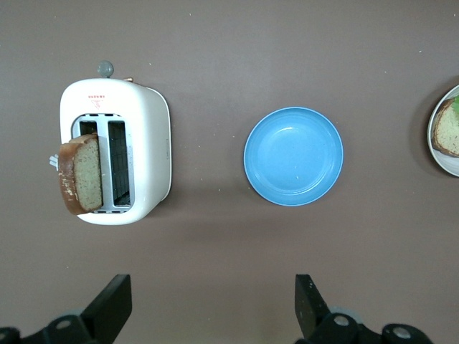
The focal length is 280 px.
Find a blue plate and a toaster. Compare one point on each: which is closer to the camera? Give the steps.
Blue plate: at (294, 146), depth ≈ 56.4 cm
Toaster: at (126, 112), depth ≈ 39.9 cm
Compare the depths: 39.9 < 56.4
Closer: toaster
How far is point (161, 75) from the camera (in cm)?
54.4
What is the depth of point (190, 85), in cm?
54.8
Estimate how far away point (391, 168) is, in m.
0.58
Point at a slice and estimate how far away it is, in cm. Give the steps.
Pixel: (80, 182)
Edge pixels: (77, 138), (82, 213)
Size in the image = sqrt((82 - 77)^2 + (213 - 138)^2) = 75 px
Actual size ≈ 10.2 cm
Depth = focal length * actual size / size in the image = 280 * 10.2 / 75 = 38.1 cm
